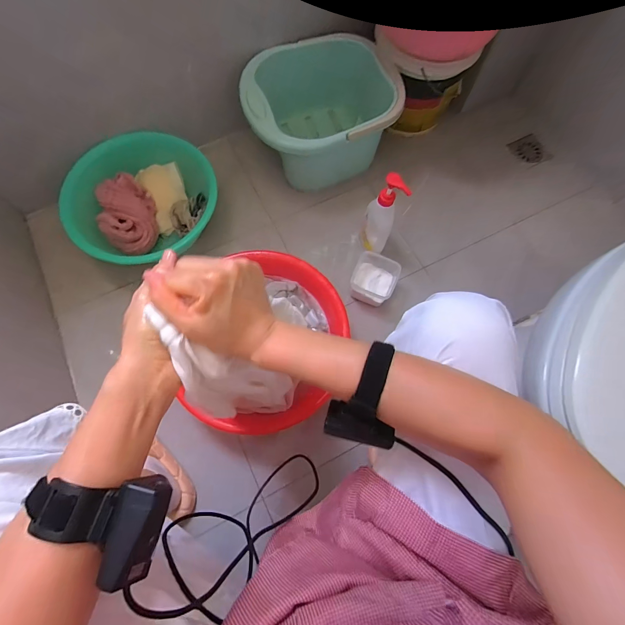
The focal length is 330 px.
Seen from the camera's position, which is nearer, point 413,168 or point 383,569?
point 383,569

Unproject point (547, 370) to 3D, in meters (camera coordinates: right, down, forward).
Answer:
(0.297, 0.074, 0.413)

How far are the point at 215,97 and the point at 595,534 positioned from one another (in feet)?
3.587

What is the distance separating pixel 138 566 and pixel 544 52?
1.556 m

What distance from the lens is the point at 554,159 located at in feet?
3.603

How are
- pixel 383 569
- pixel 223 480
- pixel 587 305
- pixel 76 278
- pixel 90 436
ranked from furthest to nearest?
pixel 76 278, pixel 223 480, pixel 587 305, pixel 383 569, pixel 90 436

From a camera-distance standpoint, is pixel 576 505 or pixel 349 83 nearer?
pixel 576 505

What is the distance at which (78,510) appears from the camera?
0.767 ft

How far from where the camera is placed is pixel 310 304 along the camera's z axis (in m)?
0.756

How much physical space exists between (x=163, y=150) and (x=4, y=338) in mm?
559

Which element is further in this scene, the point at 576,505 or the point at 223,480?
the point at 223,480

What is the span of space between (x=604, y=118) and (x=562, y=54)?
24.5 cm

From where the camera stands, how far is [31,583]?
215 millimetres

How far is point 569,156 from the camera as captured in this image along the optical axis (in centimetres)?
105.7

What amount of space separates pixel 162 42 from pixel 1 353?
0.768 metres

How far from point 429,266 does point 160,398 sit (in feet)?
2.439

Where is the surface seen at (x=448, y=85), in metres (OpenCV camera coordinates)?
(0.344, -0.574, 0.826)

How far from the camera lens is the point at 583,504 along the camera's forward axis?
19.5 cm

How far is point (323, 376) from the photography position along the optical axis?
11.74 inches

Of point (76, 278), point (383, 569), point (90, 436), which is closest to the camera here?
point (90, 436)

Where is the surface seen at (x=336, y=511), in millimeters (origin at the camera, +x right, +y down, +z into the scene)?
(30, 251, 412)

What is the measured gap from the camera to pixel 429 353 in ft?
1.095

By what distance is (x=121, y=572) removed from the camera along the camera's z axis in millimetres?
225
